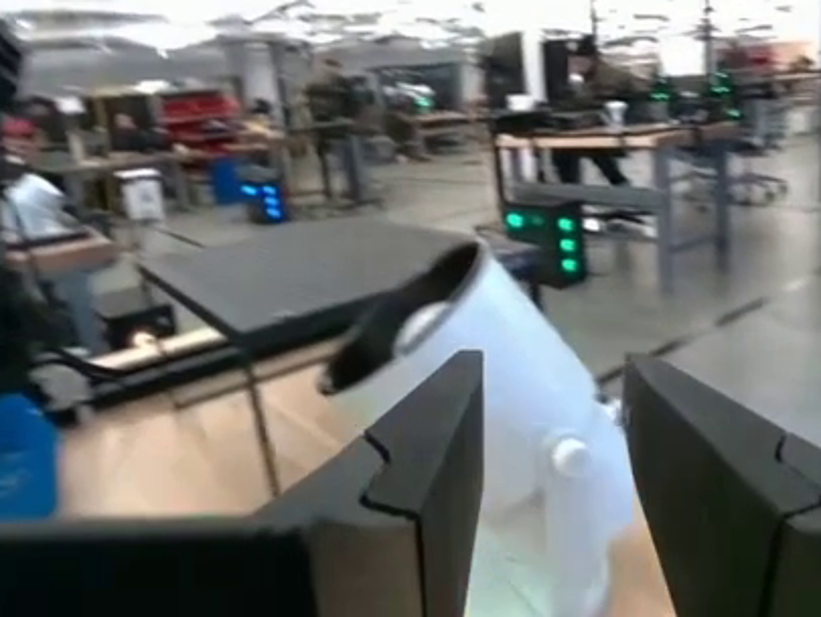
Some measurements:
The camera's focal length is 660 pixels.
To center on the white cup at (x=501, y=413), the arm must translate left.
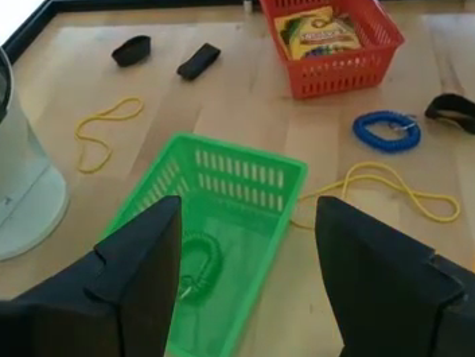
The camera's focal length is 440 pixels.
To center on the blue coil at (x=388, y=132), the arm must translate right.
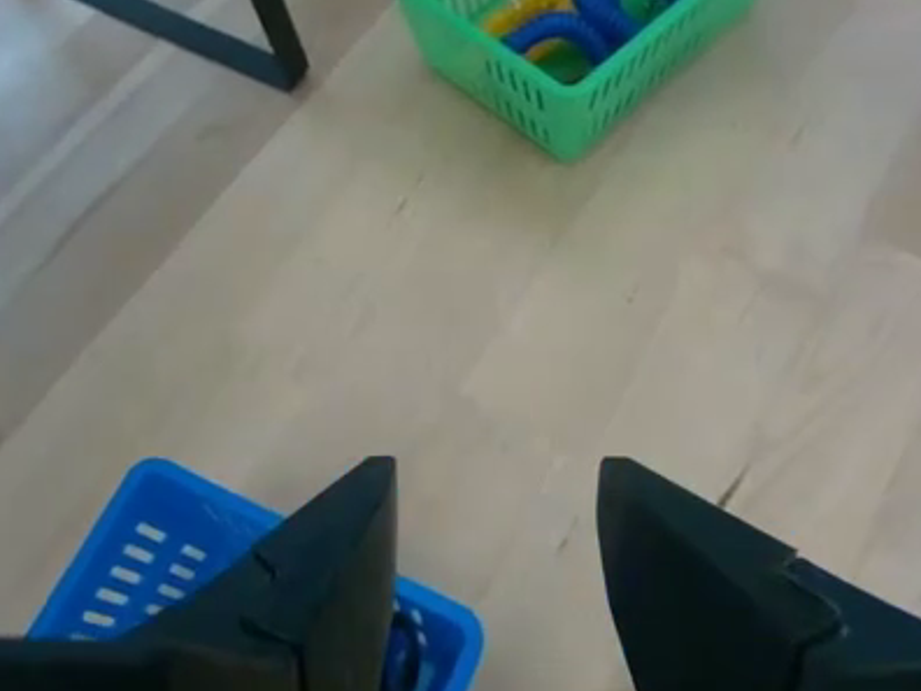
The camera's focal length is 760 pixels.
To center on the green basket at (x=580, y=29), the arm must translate right.
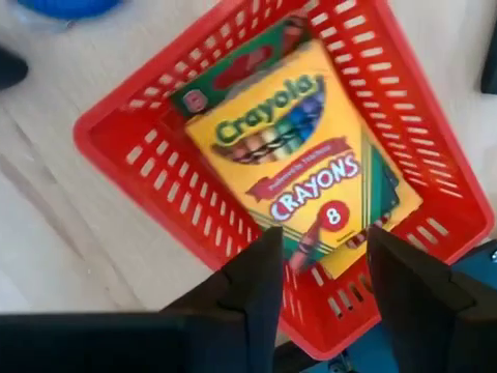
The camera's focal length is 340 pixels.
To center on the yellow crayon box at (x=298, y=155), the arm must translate left.
